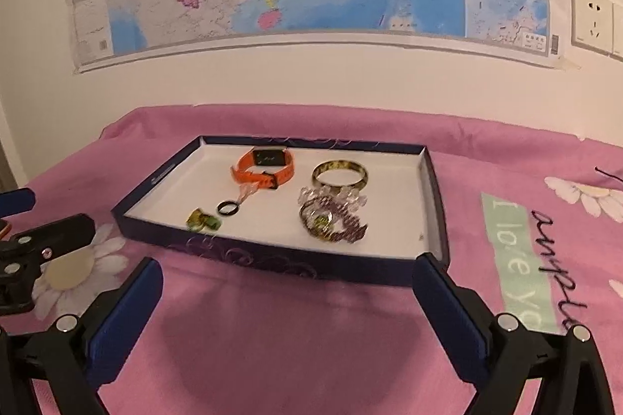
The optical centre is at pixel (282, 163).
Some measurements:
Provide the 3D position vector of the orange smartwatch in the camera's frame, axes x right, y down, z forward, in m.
[-0.035, -0.022, 0.376]
